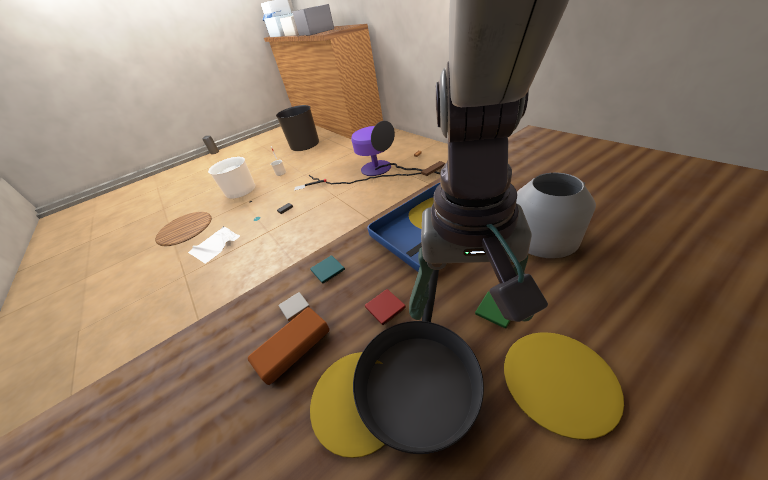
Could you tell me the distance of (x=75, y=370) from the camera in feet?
5.009

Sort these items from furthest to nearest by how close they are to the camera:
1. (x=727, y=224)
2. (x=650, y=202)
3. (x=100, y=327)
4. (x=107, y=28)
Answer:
(x=107, y=28)
(x=100, y=327)
(x=650, y=202)
(x=727, y=224)

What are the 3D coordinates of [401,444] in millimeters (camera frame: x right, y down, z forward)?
(22, 261, 377)

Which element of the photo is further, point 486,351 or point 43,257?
point 43,257

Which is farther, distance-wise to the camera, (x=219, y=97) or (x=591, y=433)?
(x=219, y=97)

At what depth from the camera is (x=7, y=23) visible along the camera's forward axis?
253.3 cm

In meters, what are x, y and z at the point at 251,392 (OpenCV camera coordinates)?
(-0.211, 0.243, 0.470)

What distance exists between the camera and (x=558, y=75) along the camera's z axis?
5.910 feet

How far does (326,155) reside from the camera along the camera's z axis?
309.2cm

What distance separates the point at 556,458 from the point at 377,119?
341.9 centimetres

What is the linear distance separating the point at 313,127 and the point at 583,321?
3.287 metres

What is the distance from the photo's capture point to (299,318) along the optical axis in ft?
1.738

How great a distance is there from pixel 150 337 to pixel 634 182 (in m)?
2.190

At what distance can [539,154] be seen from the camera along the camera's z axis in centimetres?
87.9

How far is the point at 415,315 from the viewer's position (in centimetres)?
33.1

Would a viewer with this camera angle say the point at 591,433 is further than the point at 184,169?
No

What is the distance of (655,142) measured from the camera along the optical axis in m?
1.598

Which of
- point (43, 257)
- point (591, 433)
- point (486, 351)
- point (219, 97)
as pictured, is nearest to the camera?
point (591, 433)

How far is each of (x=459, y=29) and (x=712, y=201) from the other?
0.837 metres

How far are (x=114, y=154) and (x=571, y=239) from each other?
4.473 metres

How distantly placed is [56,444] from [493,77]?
0.754 metres

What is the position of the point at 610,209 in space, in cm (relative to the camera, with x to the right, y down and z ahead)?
(50.0, -6.7, 65.2)

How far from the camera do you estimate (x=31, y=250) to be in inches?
101.50
